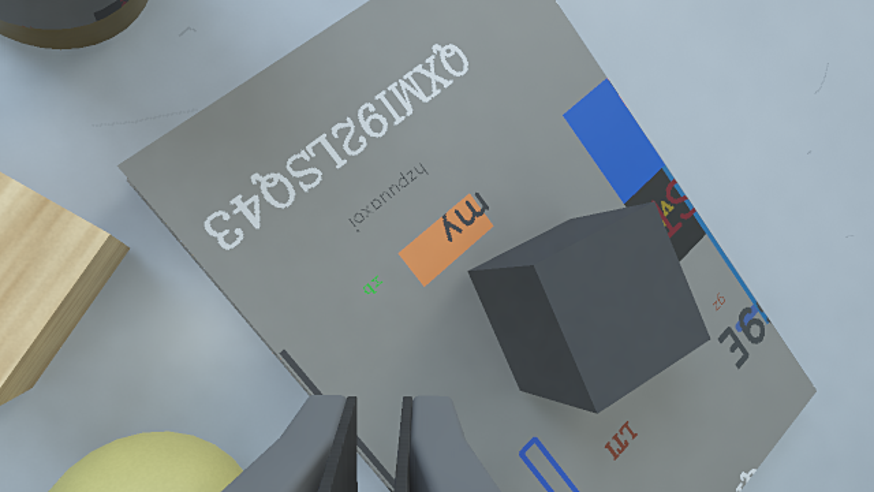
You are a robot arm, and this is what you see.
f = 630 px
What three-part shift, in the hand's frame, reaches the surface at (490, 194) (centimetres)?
3.1 cm to the right, 4.9 cm up, 7.2 cm forward
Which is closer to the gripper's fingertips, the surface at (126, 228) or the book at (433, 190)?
the book at (433, 190)
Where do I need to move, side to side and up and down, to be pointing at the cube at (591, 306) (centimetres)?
5.3 cm to the right, 2.4 cm up
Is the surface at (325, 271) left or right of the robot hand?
left
